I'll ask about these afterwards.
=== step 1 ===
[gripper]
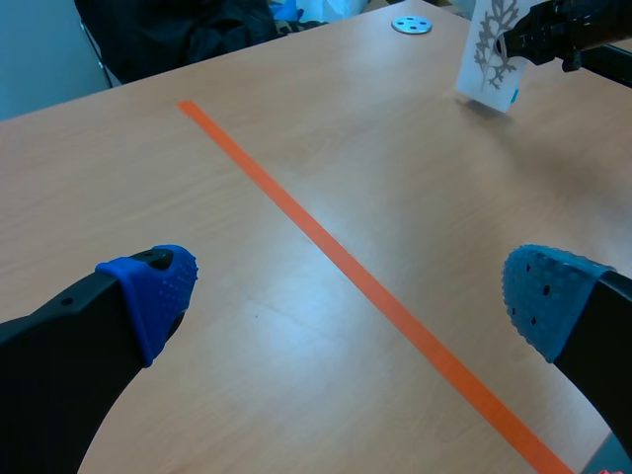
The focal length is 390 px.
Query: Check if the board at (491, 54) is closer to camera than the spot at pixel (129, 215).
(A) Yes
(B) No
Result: (B) No
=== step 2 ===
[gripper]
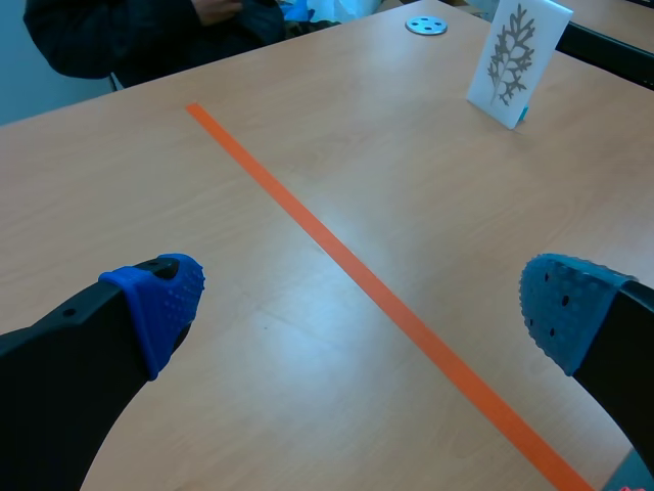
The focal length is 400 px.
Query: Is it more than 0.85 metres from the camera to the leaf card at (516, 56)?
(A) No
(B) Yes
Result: (A) No
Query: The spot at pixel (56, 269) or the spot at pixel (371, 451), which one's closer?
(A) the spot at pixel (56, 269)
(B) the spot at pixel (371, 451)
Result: (B) the spot at pixel (371, 451)
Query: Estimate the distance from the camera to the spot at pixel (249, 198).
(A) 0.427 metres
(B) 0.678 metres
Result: (A) 0.427 metres
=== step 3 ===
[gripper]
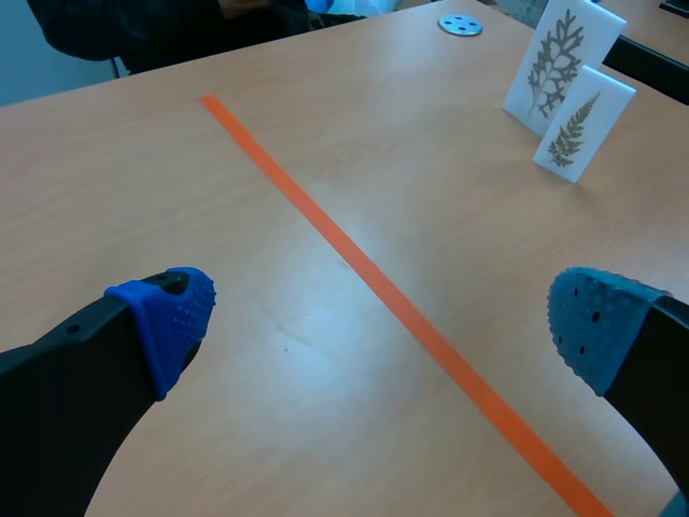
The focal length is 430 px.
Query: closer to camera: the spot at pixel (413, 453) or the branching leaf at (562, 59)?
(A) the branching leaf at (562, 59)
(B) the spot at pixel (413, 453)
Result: (B) the spot at pixel (413, 453)
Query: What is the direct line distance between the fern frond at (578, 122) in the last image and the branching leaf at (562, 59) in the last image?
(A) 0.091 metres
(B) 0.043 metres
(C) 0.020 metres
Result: (A) 0.091 metres
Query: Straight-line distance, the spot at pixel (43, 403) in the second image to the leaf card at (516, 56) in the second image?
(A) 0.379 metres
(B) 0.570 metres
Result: (B) 0.570 metres
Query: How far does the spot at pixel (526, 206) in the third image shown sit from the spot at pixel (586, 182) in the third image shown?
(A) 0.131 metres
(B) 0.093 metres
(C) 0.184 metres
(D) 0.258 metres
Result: (B) 0.093 metres
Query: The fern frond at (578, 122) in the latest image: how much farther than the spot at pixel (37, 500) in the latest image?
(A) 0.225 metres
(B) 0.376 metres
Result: (B) 0.376 metres
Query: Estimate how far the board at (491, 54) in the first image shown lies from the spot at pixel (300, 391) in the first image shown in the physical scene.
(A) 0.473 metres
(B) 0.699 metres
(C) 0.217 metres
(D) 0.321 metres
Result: (A) 0.473 metres
